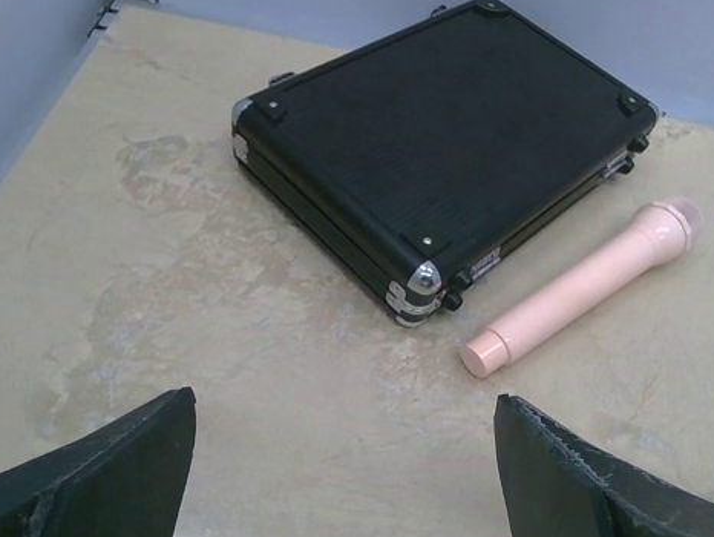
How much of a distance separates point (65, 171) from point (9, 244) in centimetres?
7.5

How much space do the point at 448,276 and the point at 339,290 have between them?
3.42 inches

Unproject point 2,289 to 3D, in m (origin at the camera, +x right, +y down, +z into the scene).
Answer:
(-0.234, 0.014, 0.399)

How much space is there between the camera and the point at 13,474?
9.2 centimetres

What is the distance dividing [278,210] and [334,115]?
83 mm

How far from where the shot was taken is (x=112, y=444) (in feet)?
0.34

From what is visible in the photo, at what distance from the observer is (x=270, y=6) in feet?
2.03

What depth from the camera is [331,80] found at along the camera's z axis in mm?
468

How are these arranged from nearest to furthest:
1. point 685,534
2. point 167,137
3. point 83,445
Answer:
1. point 685,534
2. point 83,445
3. point 167,137

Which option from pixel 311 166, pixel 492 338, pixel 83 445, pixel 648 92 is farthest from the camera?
pixel 648 92

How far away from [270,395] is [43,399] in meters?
0.13

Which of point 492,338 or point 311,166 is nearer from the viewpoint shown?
point 492,338

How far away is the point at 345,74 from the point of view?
1.555 feet

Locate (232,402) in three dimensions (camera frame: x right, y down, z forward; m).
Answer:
(-0.077, 0.083, 0.368)

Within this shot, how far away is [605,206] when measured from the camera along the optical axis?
1.669 feet

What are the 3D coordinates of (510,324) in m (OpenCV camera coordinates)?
(0.102, 0.037, 0.390)

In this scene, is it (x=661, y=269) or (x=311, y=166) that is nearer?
(x=311, y=166)

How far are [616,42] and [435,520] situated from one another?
0.49 metres

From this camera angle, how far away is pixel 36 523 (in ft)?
0.25

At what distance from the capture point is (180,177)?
475mm

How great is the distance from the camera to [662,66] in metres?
0.60

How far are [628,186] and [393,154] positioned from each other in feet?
0.78

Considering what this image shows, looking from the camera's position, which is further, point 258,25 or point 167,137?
point 258,25
